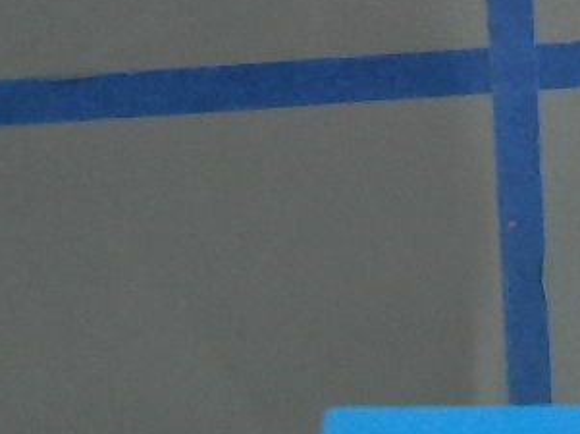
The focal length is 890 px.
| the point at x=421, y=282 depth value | 20cm |
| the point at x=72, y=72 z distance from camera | 19cm |
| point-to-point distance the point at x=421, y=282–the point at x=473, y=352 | 2cm |
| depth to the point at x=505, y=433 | 15cm |
